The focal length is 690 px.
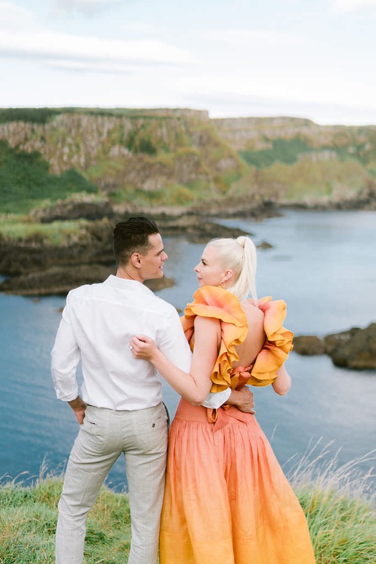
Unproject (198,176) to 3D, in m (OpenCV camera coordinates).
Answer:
(0.86, -8.75, 56.83)

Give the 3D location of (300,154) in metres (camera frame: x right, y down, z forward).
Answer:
(11.27, -12.74, 68.30)

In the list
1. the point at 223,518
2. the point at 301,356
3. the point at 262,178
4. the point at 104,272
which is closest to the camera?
the point at 223,518

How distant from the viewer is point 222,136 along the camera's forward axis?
2494 inches

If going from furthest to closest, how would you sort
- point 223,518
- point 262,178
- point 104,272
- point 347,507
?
point 262,178 → point 104,272 → point 347,507 → point 223,518

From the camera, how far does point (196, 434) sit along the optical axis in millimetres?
2738

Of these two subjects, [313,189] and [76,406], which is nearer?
[76,406]

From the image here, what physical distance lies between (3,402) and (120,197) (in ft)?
90.1

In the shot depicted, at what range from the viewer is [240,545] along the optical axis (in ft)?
9.10

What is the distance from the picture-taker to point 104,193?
51083 millimetres

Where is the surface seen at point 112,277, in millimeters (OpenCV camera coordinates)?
(-284, -19, 2589)

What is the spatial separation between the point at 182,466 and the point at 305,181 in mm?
66990

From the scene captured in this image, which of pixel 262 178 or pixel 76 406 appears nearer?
pixel 76 406

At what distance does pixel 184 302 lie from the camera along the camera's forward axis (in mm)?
34327

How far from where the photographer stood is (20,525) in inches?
159

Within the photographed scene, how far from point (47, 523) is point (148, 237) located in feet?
7.92

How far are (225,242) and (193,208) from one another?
52130 millimetres

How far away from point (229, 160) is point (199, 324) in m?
59.5

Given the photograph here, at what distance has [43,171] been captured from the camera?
1952 inches

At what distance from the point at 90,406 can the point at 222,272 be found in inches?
28.3

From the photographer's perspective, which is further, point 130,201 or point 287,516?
point 130,201

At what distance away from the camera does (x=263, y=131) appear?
68.3m

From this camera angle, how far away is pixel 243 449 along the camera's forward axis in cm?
281
